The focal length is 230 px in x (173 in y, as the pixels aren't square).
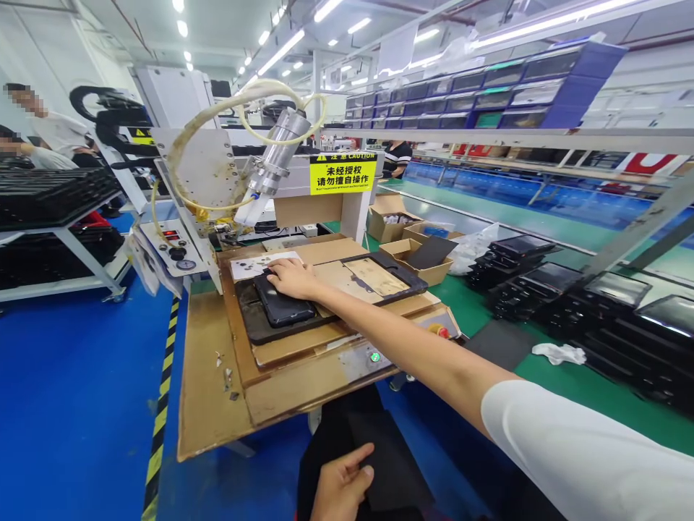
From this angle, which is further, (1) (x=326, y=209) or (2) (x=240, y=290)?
(1) (x=326, y=209)

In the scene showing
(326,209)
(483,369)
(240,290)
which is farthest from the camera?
(326,209)

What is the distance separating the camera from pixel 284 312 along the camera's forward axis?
0.404m

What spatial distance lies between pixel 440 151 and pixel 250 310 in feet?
30.010

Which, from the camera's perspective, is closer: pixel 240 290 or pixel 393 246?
pixel 240 290

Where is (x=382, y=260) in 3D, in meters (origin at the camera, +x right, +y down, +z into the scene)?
(0.091, -0.002, 0.618)

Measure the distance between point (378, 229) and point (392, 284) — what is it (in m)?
0.549

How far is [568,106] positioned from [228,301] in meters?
1.190

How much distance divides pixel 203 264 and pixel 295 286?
14.32 inches

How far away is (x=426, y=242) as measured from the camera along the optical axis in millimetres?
807

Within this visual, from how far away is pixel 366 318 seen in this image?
0.355 m

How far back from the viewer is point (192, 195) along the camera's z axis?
15.08 inches

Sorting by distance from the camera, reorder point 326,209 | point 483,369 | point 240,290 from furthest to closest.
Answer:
point 326,209 → point 240,290 → point 483,369

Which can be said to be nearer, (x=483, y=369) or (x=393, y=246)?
(x=483, y=369)

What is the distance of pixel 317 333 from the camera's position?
417 millimetres

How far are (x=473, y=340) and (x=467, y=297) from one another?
0.201 meters

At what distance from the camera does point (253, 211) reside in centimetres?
41.2

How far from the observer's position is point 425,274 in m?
0.691

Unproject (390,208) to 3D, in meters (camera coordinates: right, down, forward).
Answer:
(0.198, -0.327, 1.078)

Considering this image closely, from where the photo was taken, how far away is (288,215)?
0.746m

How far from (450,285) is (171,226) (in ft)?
2.886

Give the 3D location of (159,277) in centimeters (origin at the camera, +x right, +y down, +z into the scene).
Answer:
(-48.8, 5.9, 54.2)

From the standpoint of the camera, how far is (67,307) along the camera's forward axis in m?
1.432
